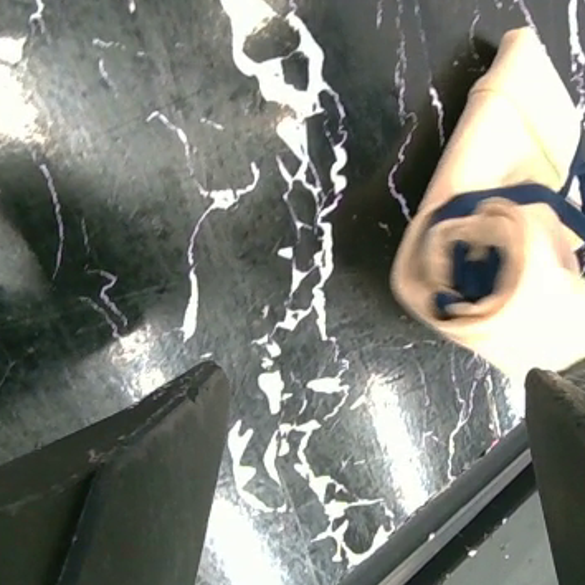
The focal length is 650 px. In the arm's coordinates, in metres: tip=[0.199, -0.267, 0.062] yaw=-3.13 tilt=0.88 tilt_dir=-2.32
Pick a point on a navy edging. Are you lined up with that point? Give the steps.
Navy edging: at (476, 266)
Spot straight below the gripper: (262, 326)
Offset right in the picture ≈ 0.043 m
Offset up in the picture ≈ 0.021 m
Picture right, in the arm's axes = (cos(yaw), sin(yaw)) = (cos(-3.13), sin(-3.13)) = (-1.000, -0.012)
Picture up, in the arm's axes = (-sin(yaw), cos(yaw)) = (0.012, -1.000)
Move = offset right × picture right + offset up × picture up = 0.043 × (-1.000, -0.012) + 0.021 × (0.012, -1.000) = (-0.043, -0.022) m
New position = tip + move = (0.199, -0.267) + (-0.043, -0.022) = (0.156, -0.289) m
Length of the move = √((-0.043)² + (-0.022)²) = 0.048 m
Lined up (within 0.02 m)? 0.048 ≥ 0.02, so no
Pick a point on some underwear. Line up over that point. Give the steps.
Underwear: at (501, 164)
Spot straight below the gripper: (262, 326)
Offset right in the picture ≈ 0.080 m
Offset up in the picture ≈ 0.045 m
Picture right, in the arm's axes = (cos(yaw), sin(yaw)) = (cos(-3.13), sin(-3.13)) = (-1.000, -0.012)
Picture up, in the arm's axes = (-sin(yaw), cos(yaw)) = (0.012, -1.000)
Move = offset right × picture right + offset up × picture up = 0.080 × (-1.000, -0.012) + 0.045 × (0.012, -1.000) = (-0.079, -0.046) m
New position = tip + move = (0.199, -0.267) + (-0.079, -0.046) = (0.120, -0.313) m
Length of the move = √((-0.079)² + (-0.046)²) = 0.091 m
Lined up before the move (within 0.02 m)? 0.091 ≥ 0.02, so no
